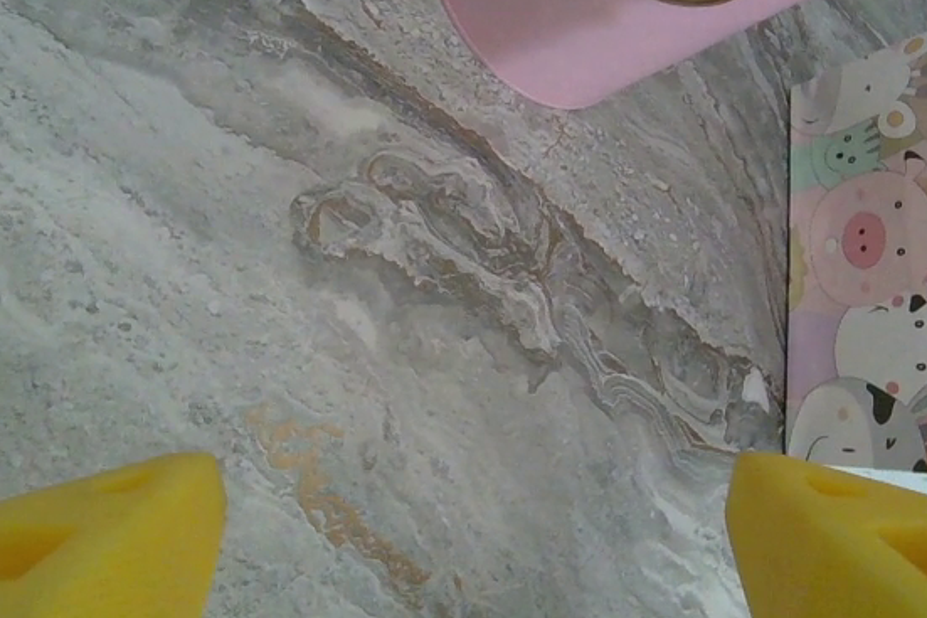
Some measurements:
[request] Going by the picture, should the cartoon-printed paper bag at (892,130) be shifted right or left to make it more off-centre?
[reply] right
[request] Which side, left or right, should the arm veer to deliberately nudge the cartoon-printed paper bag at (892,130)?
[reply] right
